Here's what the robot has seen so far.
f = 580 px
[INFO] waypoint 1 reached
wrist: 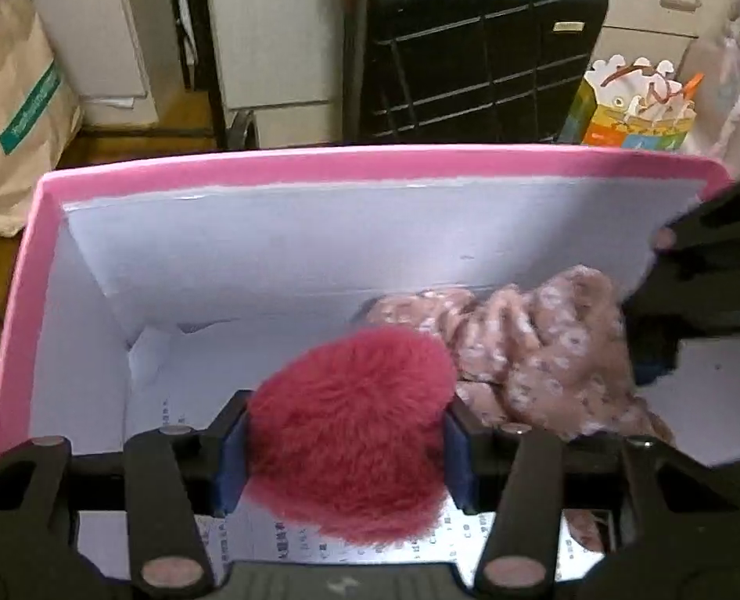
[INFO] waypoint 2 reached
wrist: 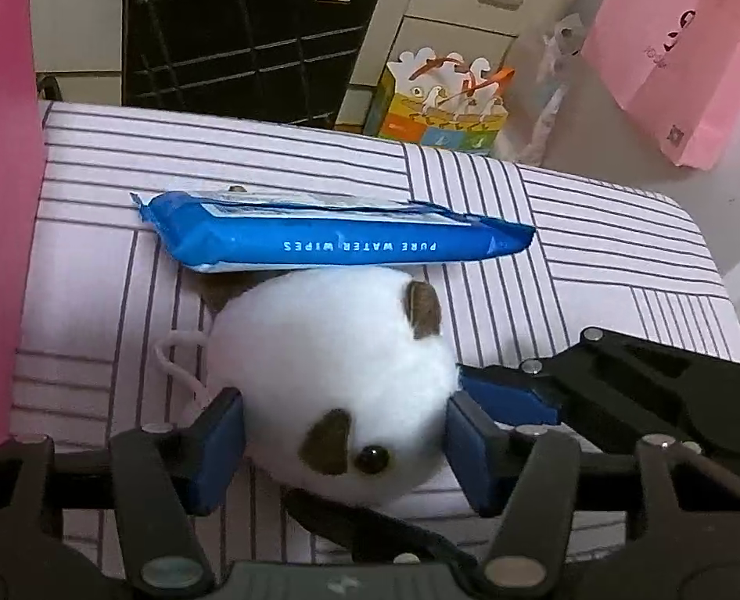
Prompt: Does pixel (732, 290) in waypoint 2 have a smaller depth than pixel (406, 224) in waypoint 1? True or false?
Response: false

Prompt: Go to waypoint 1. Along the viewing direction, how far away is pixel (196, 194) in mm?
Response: 149mm

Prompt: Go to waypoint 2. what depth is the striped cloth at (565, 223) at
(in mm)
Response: 318mm

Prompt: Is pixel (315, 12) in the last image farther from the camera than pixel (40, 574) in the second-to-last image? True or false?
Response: true

